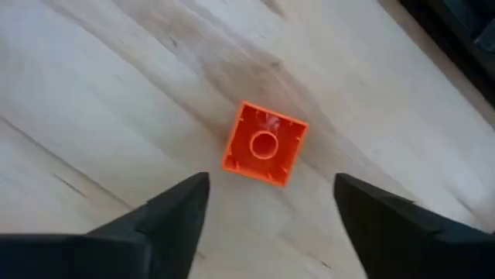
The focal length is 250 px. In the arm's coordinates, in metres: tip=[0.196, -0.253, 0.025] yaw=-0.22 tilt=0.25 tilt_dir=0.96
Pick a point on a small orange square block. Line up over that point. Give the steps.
Small orange square block: at (264, 145)
Where the gripper would land: (268, 174)
Gap right in the image: about -0.002 m
Gap up in the image: about 0.014 m
Image right, in the arm's axes = (cos(yaw), sin(yaw)) = (cos(-0.22), sin(-0.22)) = (0.976, -0.218)
Image up, in the arm's axes = (-sin(yaw), cos(yaw)) = (0.218, 0.976)
Move = gap right * image right + gap up * image up = -0.002 * (0.976, -0.218) + 0.014 * (0.218, 0.976) = (0.001, 0.014) m
Target = tip + move = (0.196, -0.253) + (0.001, 0.014) = (0.197, -0.239) m
Distance to move = sqrt(0.001^2 + 0.014^2) = 0.014 m
Lined up before the move (within 0.02 m)? 0.014 < 0.02, so yes
